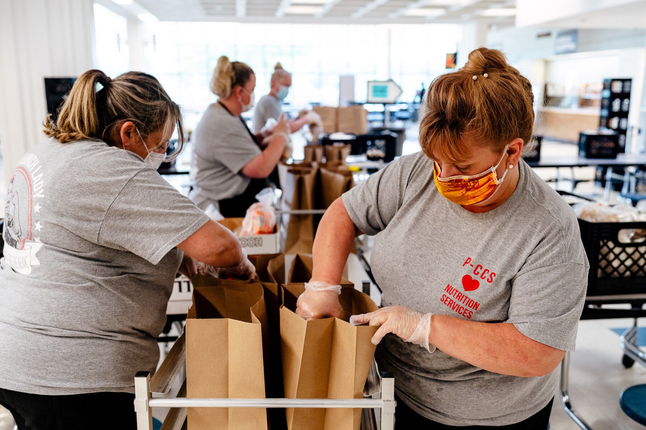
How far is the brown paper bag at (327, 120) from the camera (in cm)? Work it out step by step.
Edges: (326, 106), (326, 132)
Physical span: about 26.9 cm
Span in pixels = 132 - 106 = 26 px
Focal length: about 500 px
Depth = focal length * physical span / span in pixels = 500 * 26.9 / 26 = 517.3 cm
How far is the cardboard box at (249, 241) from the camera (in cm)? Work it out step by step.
Edges: (223, 225), (277, 225)
Physical span: about 22.6 cm
Span in pixels = 277 - 223 = 54 px
Depth = focal length * physical span / span in pixels = 500 * 22.6 / 54 = 209.3 cm
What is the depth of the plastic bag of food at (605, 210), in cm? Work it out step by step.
Edges: (574, 210), (645, 215)
Physical span: about 28.3 cm
Span in pixels = sqrt((645 - 574)^2 + (215 - 210)^2) = 71 px
Depth = focal length * physical span / span in pixels = 500 * 28.3 / 71 = 199.3 cm
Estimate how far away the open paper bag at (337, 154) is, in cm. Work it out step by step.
Edges: (324, 153), (349, 153)
Physical span: about 17.6 cm
Span in pixels = 349 - 324 = 25 px
Depth = focal length * physical span / span in pixels = 500 * 17.6 / 25 = 352.0 cm
